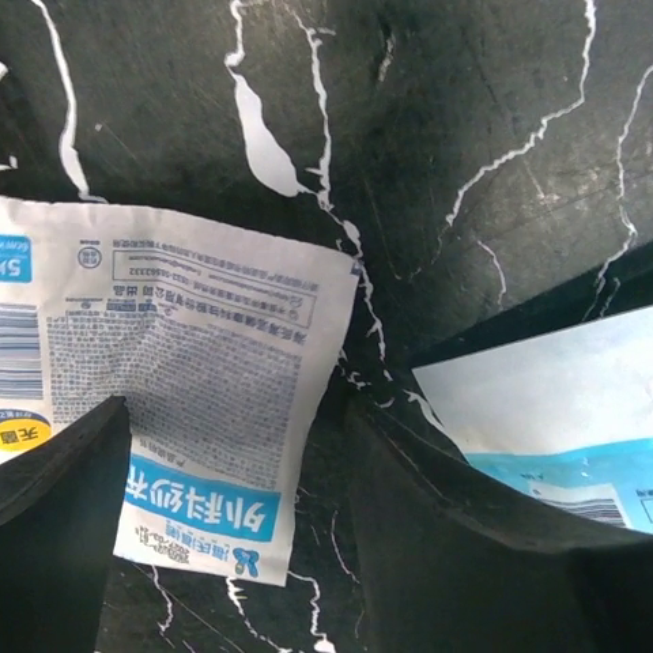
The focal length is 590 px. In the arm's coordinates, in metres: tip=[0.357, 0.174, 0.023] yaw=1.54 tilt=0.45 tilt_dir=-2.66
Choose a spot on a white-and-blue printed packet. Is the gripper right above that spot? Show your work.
White-and-blue printed packet: pixel (143, 354)
Where the gripper would land: (212, 402)
Offset right in the picture ≈ -0.014 m
Offset up in the picture ≈ 0.018 m
Picture right, in the arm's axes = (cos(yaw), sin(yaw)) = (cos(1.54), sin(1.54)) = (0.031, 1.000)
Picture up, in the arm's axes = (-sin(yaw), cos(yaw)) = (-1.000, 0.031)
Move = offset right · picture right + offset up · picture up = -0.014 · (0.031, 1.000) + 0.018 · (-1.000, 0.031) = (-0.018, -0.013) m
Target = tip + move = (0.357, 0.174) + (-0.018, -0.013) = (0.339, 0.161) m
Distance to move = √((-0.018)² + (-0.013)²) = 0.022 m
Lined up (within 0.02 m)? 0.022 ≥ 0.02, so no
